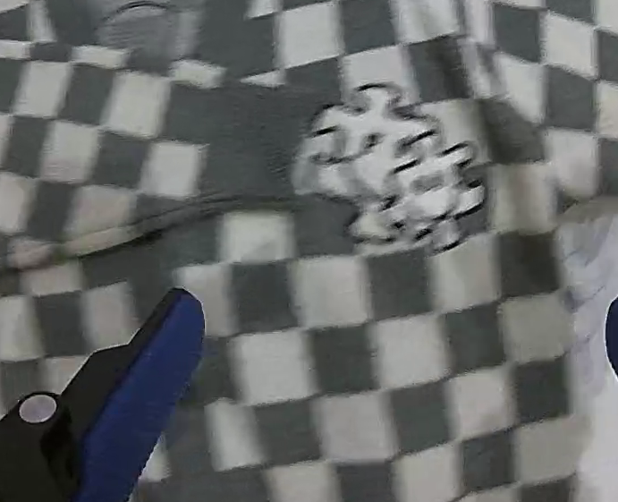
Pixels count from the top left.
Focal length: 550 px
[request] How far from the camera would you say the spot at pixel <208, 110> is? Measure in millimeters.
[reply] 391
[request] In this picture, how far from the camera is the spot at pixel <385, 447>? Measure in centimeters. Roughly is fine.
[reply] 36
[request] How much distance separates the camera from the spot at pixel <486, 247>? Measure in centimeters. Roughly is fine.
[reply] 37
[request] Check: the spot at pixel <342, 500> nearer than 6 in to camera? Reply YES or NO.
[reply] NO
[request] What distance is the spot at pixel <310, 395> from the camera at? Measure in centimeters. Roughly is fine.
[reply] 36
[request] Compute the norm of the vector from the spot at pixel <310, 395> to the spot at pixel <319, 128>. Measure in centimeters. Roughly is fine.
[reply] 19
